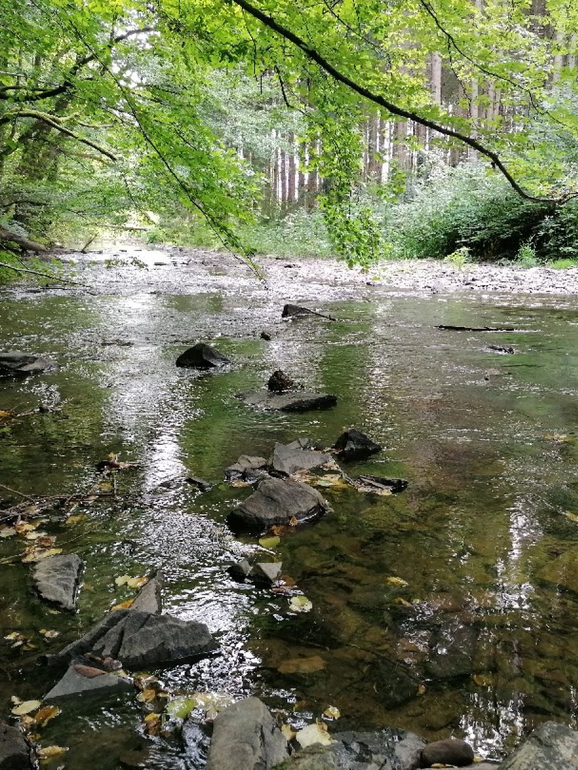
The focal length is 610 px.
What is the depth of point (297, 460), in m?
3.857
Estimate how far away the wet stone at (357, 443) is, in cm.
409.4
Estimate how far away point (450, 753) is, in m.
1.676
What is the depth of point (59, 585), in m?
2.514
